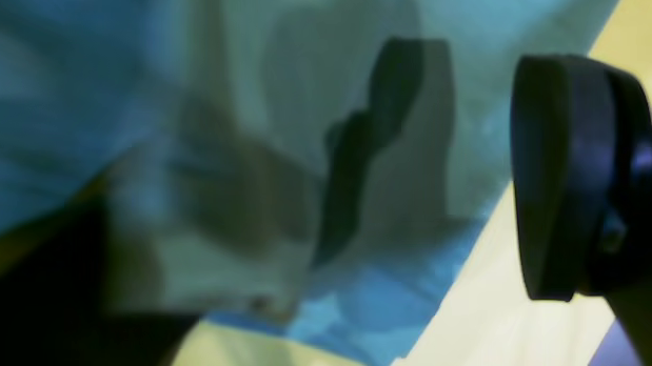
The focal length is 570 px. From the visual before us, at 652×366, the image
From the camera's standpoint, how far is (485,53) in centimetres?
15.4

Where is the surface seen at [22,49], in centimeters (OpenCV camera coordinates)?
(-5.8, -2.6, 11.9)

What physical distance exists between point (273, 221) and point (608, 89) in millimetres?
93

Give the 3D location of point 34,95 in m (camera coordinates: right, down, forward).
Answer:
(-0.058, -0.018, 0.123)

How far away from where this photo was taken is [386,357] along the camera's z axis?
187mm

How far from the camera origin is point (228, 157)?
142 millimetres

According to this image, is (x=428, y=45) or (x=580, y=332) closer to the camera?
(x=428, y=45)

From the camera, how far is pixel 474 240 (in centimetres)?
17.8

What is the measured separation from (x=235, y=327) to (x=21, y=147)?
0.229 feet

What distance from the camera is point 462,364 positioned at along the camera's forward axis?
200 millimetres

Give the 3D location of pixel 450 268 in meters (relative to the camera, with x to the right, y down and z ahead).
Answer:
(0.039, 0.027, 0.179)

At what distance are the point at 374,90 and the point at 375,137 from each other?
12mm

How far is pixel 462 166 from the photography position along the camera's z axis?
16.5 cm

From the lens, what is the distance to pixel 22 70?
0.396ft

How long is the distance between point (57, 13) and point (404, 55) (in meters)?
0.08

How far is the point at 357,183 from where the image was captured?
15.5 centimetres

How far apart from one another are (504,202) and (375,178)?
0.152 ft

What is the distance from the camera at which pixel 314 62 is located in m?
0.14

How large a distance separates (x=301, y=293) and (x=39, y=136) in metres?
0.07
